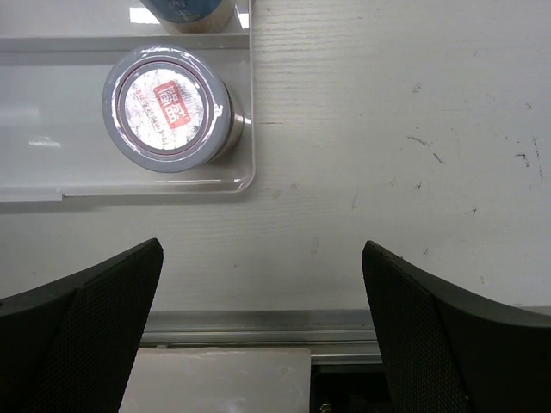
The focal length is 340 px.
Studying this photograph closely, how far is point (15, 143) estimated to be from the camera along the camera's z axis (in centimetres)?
25.7

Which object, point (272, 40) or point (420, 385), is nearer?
point (420, 385)

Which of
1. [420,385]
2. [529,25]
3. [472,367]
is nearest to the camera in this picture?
[472,367]

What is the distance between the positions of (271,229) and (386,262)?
0.533ft

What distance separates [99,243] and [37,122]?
0.340 feet

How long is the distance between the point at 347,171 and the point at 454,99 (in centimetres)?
9.7

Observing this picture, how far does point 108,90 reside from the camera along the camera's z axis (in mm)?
160

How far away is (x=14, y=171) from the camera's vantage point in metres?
0.261

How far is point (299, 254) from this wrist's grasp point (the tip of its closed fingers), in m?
0.134

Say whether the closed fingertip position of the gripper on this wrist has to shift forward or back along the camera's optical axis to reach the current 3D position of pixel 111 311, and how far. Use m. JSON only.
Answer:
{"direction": "back", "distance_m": 0.044}

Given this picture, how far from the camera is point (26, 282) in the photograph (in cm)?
28.4

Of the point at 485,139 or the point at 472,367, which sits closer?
the point at 472,367

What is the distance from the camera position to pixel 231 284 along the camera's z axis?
0.285 m

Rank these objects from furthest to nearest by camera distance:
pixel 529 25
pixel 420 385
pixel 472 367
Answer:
pixel 529 25 > pixel 420 385 > pixel 472 367

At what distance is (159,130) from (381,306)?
12.7 cm

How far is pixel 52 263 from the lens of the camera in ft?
0.921

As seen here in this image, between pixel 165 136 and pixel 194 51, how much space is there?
0.115 metres

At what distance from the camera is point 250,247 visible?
27.9cm

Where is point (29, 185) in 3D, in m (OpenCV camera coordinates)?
(-0.194, -0.021, 0.264)

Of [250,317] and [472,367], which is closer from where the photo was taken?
[472,367]

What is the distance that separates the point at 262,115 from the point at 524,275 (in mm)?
257

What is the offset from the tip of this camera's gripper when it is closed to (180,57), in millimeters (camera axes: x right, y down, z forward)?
(-38, -89, 7)

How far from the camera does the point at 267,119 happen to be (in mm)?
258

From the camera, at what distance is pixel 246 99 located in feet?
0.828

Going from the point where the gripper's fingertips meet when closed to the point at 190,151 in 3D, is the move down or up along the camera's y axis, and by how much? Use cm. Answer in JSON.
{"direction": "up", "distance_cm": 4.6}

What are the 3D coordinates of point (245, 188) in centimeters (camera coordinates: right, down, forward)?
(-2.4, -1.8, 26.9)

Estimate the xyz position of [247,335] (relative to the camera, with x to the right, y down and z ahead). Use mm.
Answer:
(-25, 109, 297)
